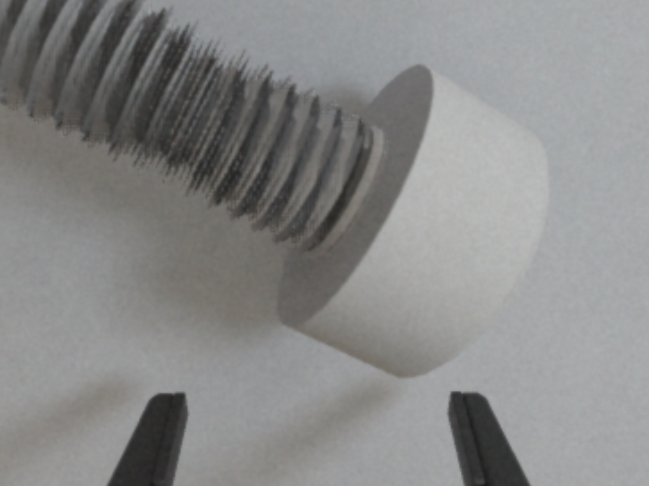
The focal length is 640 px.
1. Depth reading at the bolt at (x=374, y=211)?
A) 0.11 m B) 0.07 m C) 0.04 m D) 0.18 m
B
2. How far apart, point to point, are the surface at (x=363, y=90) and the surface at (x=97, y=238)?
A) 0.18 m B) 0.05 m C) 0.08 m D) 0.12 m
B
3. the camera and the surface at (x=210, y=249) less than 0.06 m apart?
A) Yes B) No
B
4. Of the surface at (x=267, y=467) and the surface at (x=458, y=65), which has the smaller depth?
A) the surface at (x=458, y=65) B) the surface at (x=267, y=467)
A
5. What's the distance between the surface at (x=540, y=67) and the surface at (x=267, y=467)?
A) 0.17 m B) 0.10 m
B
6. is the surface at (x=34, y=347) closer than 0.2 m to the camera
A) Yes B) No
A
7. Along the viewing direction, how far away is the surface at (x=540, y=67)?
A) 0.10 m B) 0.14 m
A
